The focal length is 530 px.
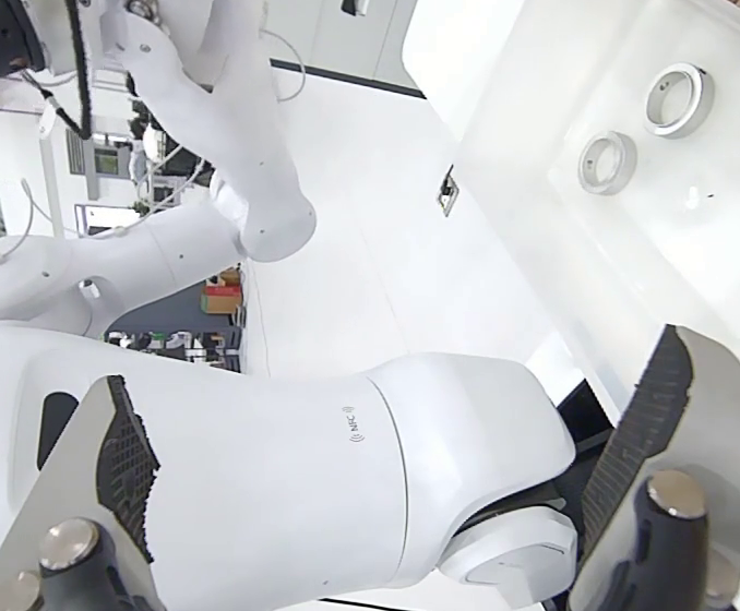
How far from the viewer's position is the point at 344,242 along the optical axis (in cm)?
293.1

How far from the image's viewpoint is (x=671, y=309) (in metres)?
0.373

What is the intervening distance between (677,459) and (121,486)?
9.7 cm

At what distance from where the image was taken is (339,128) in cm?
304.6

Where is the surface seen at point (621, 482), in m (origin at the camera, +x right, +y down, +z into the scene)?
(0.041, 0.030, 0.082)

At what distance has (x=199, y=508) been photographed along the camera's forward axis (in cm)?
38.7

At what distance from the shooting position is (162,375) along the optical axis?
0.450 m

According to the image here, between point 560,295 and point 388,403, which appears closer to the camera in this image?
point 560,295

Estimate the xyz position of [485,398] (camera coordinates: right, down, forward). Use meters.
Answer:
(0.108, 0.093, 0.510)

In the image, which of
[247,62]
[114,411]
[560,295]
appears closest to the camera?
[114,411]

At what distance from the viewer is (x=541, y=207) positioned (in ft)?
1.581

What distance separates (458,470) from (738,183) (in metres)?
0.311

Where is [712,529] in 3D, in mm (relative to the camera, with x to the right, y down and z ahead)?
(52, 34, 73)

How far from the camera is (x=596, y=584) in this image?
75mm

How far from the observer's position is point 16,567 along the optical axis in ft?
0.265

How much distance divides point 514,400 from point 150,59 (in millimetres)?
421

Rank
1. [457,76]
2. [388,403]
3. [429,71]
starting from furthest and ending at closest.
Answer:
[429,71], [457,76], [388,403]

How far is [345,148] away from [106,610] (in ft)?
9.872

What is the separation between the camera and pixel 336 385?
1.709 feet

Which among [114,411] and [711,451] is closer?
[711,451]

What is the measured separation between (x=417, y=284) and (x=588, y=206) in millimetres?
1673

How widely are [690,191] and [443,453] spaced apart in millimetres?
291

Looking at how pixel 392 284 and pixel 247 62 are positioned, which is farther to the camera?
pixel 392 284
